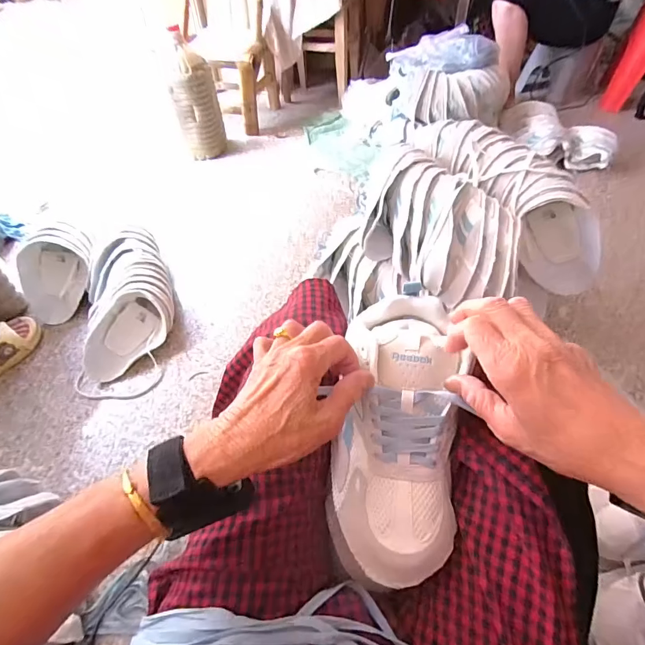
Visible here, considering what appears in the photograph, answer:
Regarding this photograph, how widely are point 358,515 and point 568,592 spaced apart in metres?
0.16

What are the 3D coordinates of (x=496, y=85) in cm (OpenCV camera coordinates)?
(55.5, -75.3, 124.5)

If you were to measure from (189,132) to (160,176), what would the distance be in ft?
0.71

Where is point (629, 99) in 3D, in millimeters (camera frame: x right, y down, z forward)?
(1232, -896, 1568)

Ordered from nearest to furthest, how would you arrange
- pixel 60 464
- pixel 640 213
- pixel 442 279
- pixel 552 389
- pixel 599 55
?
1. pixel 552 389
2. pixel 442 279
3. pixel 60 464
4. pixel 640 213
5. pixel 599 55

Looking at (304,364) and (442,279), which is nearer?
(304,364)

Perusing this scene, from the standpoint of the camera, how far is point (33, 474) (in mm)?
759

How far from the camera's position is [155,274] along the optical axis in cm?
97.7

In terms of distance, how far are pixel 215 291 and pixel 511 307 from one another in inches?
35.49

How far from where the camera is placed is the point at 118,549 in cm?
23.5

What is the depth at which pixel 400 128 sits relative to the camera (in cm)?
132.0

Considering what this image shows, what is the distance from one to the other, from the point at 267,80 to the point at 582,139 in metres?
1.22

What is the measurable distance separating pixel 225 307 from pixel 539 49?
1666 mm

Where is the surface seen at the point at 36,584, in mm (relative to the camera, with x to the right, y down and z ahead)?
(-156, 143, 213)

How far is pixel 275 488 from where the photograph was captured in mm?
338

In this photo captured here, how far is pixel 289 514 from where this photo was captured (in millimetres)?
337

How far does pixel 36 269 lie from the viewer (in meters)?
0.99

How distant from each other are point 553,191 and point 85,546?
0.83 meters

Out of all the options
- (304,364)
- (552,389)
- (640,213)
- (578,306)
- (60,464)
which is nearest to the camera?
(552,389)

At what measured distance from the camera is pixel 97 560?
227 millimetres

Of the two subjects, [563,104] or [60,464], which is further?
[563,104]

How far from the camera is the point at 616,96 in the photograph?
157.2 cm

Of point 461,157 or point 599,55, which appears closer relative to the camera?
point 461,157
